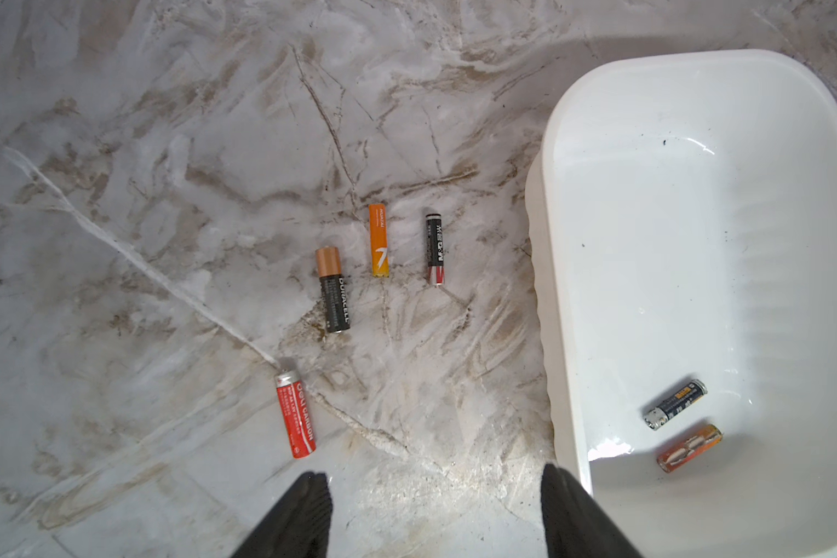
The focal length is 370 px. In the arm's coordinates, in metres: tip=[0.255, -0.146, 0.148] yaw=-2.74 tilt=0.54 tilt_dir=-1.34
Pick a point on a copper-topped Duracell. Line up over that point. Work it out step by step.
Copper-topped Duracell: pixel (333, 289)
Where the gripper would land: (414, 380)
Offset right in the picture ~ -0.049 m
Offset up in the picture ~ 0.053 m
Picture right, in the arm's axes = (cos(yaw), sin(yaw)) = (cos(-2.74), sin(-2.74)) = (-0.920, -0.391)
Picture up, in the arm's axes = (-sin(yaw), cos(yaw)) = (0.391, -0.920)
Move = offset right * picture right + offset up * picture up = -0.049 * (-0.920, -0.391) + 0.053 * (0.391, -0.920) = (0.066, -0.030) m
Goal = tip + move = (0.255, -0.146) + (0.066, -0.030) = (0.321, -0.176) m
Distance to move = sqrt(0.066**2 + (-0.030)**2) = 0.072 m
Lined up to begin with (within 0.02 m)? 0.072 >= 0.02, so no
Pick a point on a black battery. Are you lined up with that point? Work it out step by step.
Black battery: pixel (676, 404)
Where the gripper would land: (414, 380)
Offset right in the picture ~ 0.169 m
Offset up in the picture ~ -0.016 m
Picture right, in the arm's axes = (cos(yaw), sin(yaw)) = (cos(-2.74), sin(-2.74)) = (-0.920, -0.391)
Picture up, in the arm's axes = (-sin(yaw), cos(yaw)) = (0.391, -0.920)
Move = offset right * picture right + offset up * picture up = 0.169 * (-0.920, -0.391) + (-0.016) * (0.391, -0.920) = (-0.162, -0.051) m
Goal = tip + move = (0.255, -0.146) + (-0.162, -0.051) = (0.093, -0.197) m
Distance to move = sqrt((-0.162)**2 + (-0.051)**2) = 0.170 m
Lined up (within 0.02 m)? 0.170 >= 0.02, so no
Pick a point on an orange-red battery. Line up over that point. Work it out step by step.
Orange-red battery: pixel (689, 448)
Where the gripper would land: (414, 380)
Offset right in the picture ~ 0.176 m
Offset up in the picture ~ -0.043 m
Picture right, in the arm's axes = (cos(yaw), sin(yaw)) = (cos(-2.74), sin(-2.74)) = (-0.920, -0.391)
Picture up, in the arm's axes = (-sin(yaw), cos(yaw)) = (0.391, -0.920)
Move = offset right * picture right + offset up * picture up = 0.176 * (-0.920, -0.391) + (-0.043) * (0.391, -0.920) = (-0.179, -0.029) m
Goal = tip + move = (0.255, -0.146) + (-0.179, -0.029) = (0.076, -0.175) m
Distance to move = sqrt((-0.179)**2 + (-0.029)**2) = 0.181 m
Lined up to begin with (within 0.02 m)? 0.181 >= 0.02, so no
